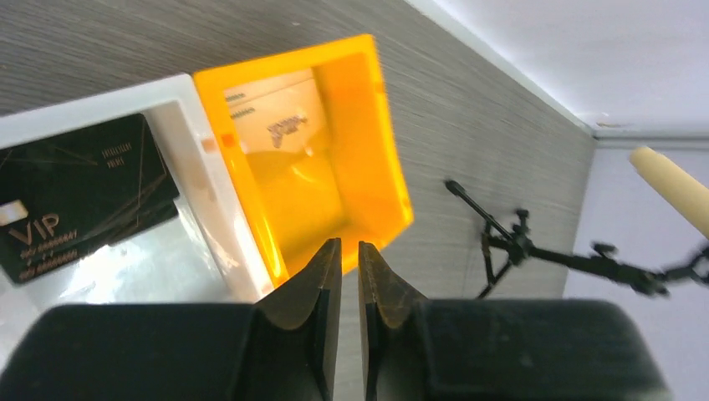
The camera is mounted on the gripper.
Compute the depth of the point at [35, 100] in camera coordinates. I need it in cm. About 19.5cm
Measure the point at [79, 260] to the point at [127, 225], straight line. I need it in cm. About 3.0cm
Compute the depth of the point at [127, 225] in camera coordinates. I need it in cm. About 21.0cm
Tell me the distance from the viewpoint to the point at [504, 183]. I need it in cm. About 51.3cm
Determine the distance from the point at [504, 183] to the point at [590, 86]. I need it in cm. About 19.7cm
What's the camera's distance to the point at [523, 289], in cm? About 60.5cm
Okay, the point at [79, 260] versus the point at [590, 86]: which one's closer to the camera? The point at [79, 260]
